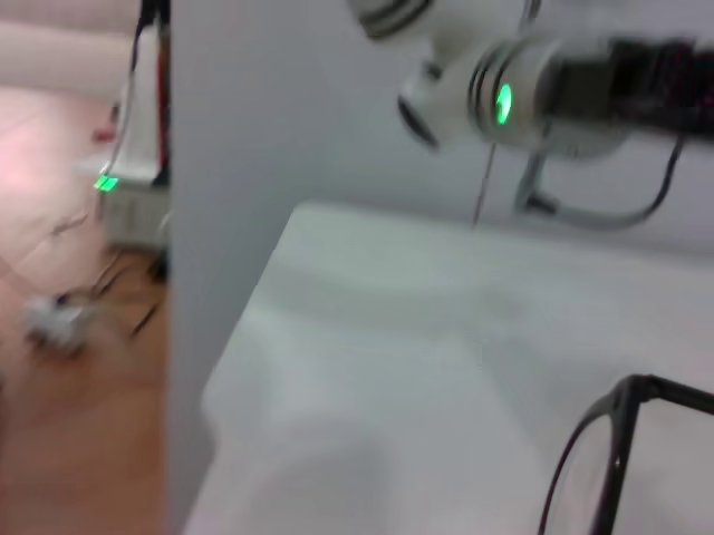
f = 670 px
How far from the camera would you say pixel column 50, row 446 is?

1.257 m, roughly.

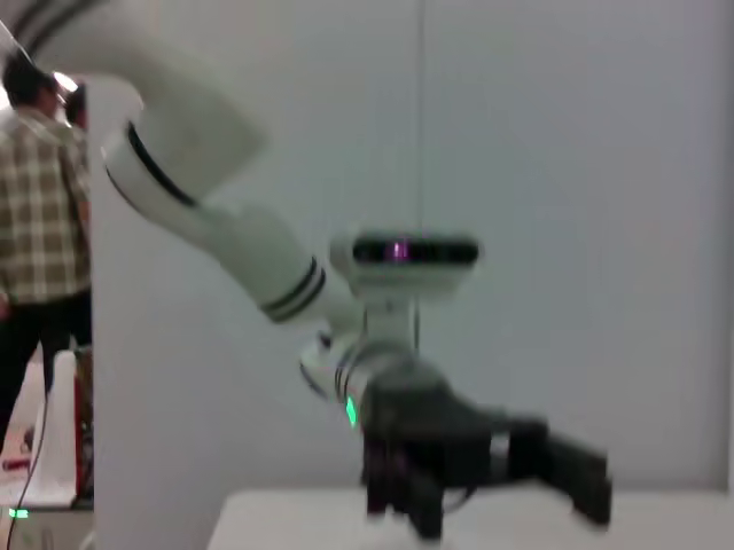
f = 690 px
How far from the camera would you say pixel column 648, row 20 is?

0.828 m, roughly.

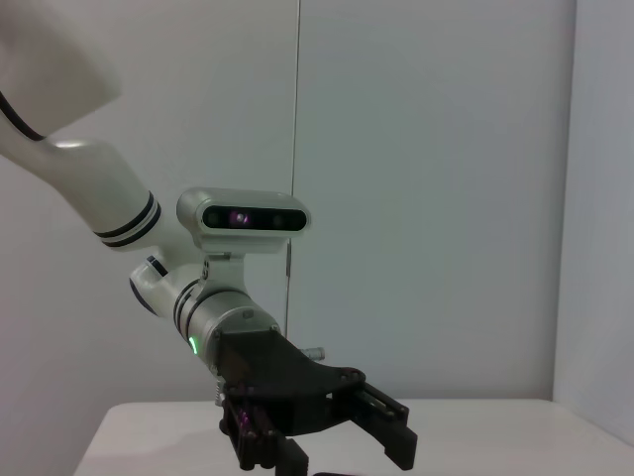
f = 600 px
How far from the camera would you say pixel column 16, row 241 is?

0.747 m, roughly.

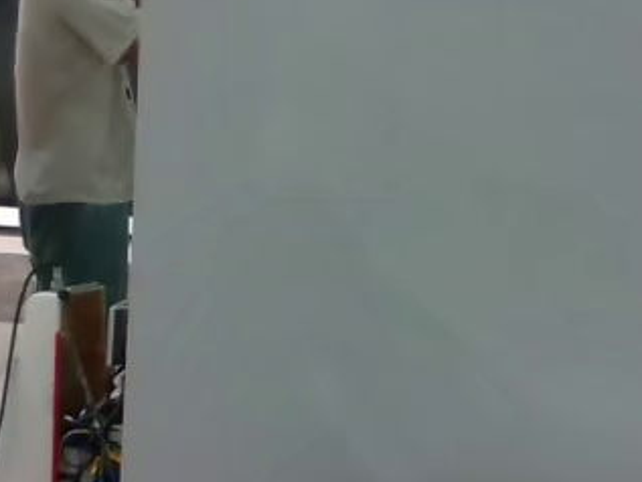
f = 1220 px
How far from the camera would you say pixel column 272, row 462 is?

0.840 m, roughly.

